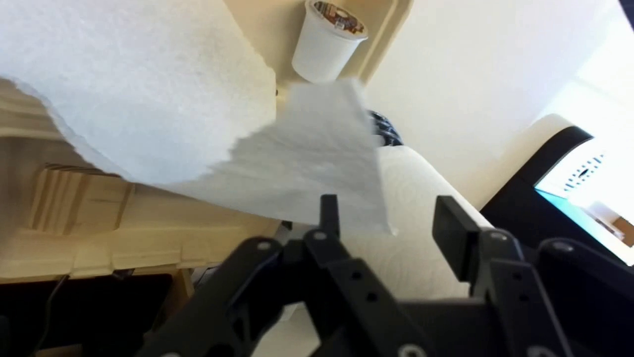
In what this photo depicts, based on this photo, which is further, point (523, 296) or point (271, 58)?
point (271, 58)

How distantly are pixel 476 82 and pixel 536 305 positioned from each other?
39.6 centimetres

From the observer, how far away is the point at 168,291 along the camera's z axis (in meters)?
0.393

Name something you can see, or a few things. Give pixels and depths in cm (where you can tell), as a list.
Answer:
- bowl (388, 29): 27.0 cm
- paper towel (326, 158)
- white pod cup (325, 51): 26.1 cm

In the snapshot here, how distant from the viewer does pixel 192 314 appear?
87 millimetres

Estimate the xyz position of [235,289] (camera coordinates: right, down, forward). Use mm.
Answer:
(-22, 29, 96)

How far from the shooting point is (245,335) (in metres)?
0.096

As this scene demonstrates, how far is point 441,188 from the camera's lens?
31.6 cm

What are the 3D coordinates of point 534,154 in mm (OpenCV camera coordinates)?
(370, -44, 626)

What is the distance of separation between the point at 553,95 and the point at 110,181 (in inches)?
22.29

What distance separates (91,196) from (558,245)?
30.0cm

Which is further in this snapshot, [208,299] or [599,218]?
[599,218]

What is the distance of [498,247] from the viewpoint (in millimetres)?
116

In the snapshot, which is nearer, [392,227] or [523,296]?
[523,296]

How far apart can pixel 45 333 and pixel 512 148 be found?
635mm

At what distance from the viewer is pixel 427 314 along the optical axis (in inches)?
3.51

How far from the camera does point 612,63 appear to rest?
53.0 cm

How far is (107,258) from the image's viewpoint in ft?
1.029
